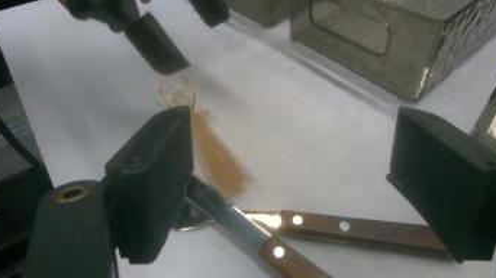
Work out how far the riveted wooden handle near (224, 170) is from the camera's viewpoint. Roughly is fine.

around 8 inches

Does the riveted wooden handle near (224, 170) surpass 1.6 inches in width? (Y/N)

N

the depth at the knife blade near (283, 259)? Roughly is fine.

around 7 inches

How far are the knife blade near (283, 259) and the riveted wooden handle near (224, 170) from each other? Roughly is fine.

around 3 inches

